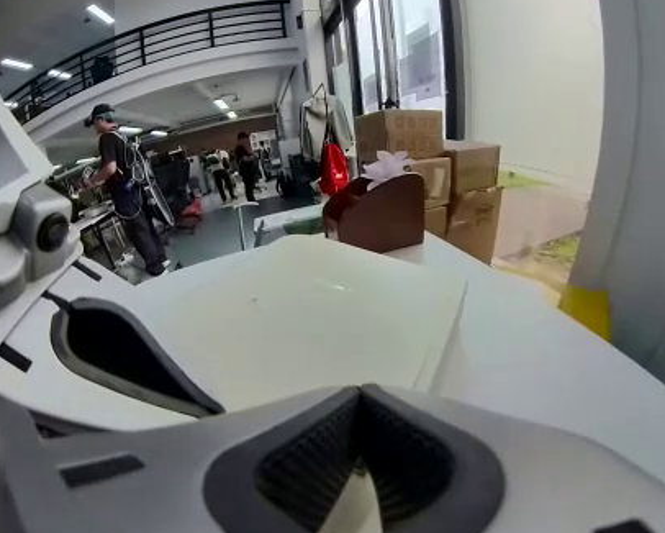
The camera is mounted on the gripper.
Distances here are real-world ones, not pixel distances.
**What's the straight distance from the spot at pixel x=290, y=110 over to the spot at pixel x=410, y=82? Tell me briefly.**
Roughly 3.45 m.

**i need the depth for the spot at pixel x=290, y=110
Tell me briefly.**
I'd say 4.24 m.

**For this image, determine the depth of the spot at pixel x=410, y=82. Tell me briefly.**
Looks like 1.51 m.

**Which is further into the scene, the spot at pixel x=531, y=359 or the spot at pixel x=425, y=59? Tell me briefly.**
The spot at pixel x=425, y=59, by depth.

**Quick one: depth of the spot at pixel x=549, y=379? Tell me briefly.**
Somewhere near 0.16 m.

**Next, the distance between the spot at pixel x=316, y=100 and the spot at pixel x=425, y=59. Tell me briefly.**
1.44 m

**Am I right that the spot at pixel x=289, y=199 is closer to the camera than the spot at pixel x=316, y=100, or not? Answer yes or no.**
no

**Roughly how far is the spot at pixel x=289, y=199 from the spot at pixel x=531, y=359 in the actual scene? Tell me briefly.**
roughly 4.23 m

